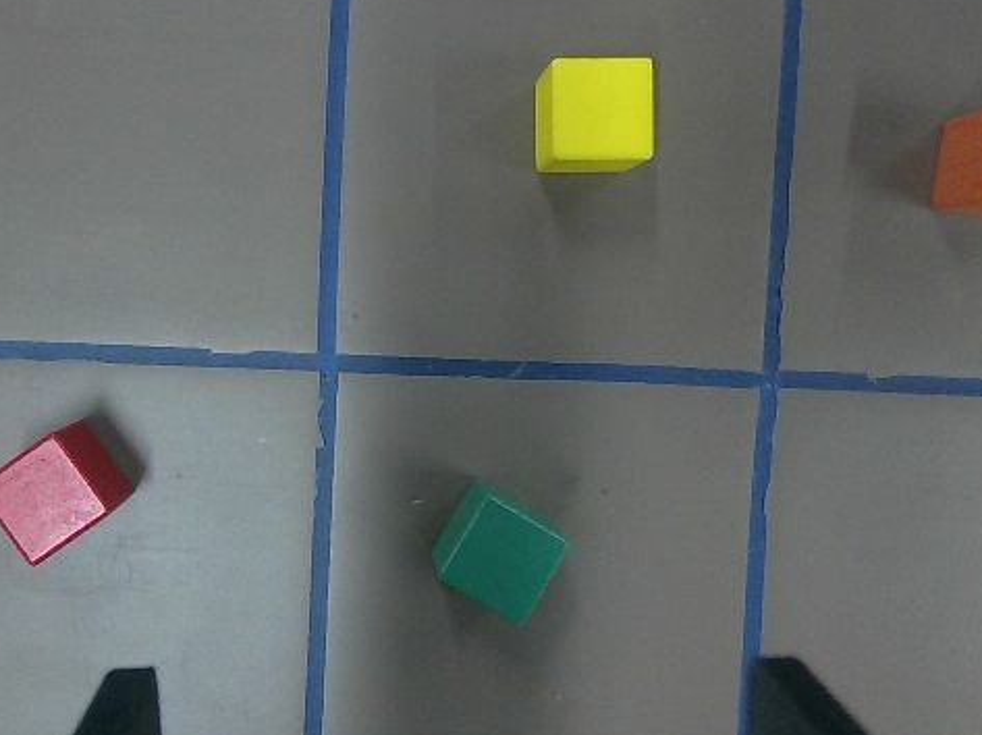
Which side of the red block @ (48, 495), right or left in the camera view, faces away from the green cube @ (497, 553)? Left.
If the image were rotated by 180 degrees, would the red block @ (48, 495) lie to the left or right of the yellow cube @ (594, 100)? Right.
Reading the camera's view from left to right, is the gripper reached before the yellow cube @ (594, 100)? Yes.
